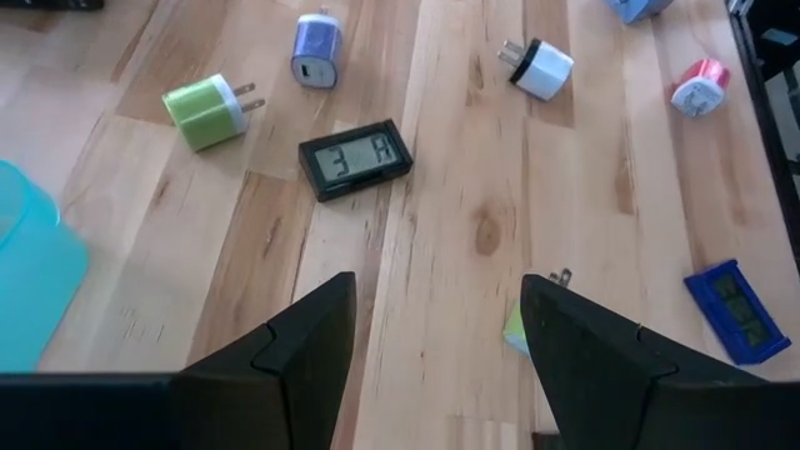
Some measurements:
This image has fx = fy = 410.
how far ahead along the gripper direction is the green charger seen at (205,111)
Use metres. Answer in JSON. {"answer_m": 0.132}
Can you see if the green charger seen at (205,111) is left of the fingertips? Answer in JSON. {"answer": true}
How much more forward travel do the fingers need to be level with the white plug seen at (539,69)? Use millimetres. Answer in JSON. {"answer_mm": 215}
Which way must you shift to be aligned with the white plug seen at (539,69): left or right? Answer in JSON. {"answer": "right"}
